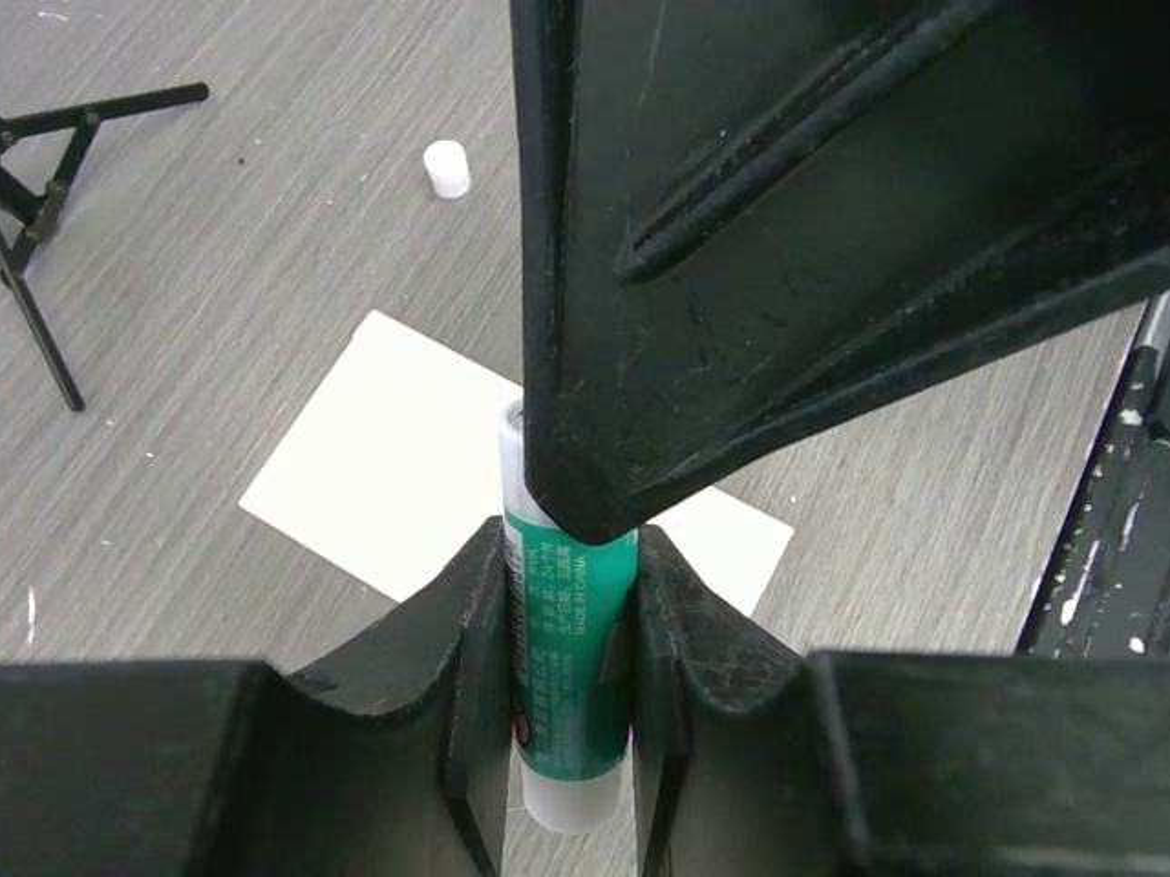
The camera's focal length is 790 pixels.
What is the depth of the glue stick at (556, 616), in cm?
11.5
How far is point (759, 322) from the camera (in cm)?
7.2
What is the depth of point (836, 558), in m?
0.34
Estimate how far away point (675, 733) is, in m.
0.07
